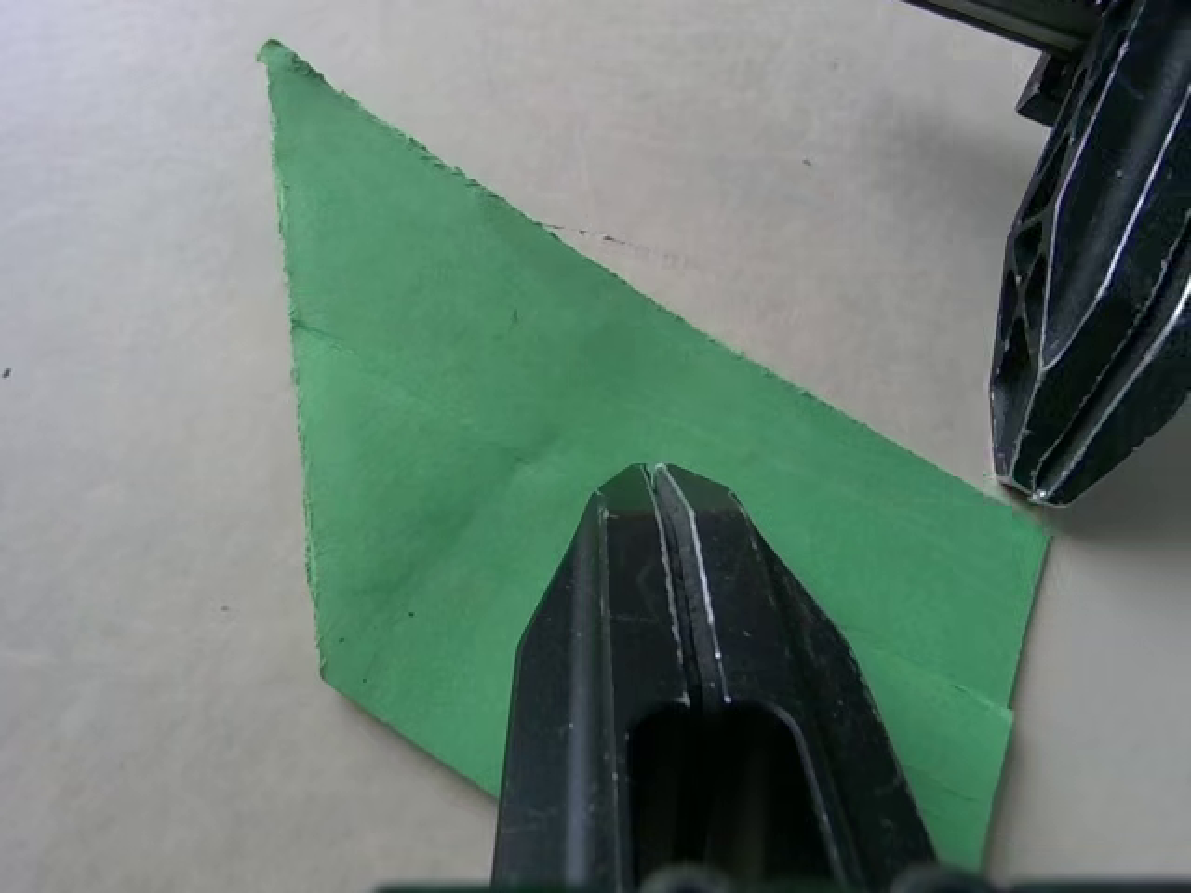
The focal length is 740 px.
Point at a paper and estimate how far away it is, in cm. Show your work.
Location: (481, 373)
Endpoints: (431, 752), (697, 333)
Apparent span = √((697 − 431)² + (752 − 333)²) = 496 px
True span ≈ 7.1 cm
Distance = focal length × true span ÷ apparent span = 740 × 7.1 ÷ 496 = 10.6 cm
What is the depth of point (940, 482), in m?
0.11
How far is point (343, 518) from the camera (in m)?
0.09
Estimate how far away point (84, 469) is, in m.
0.09
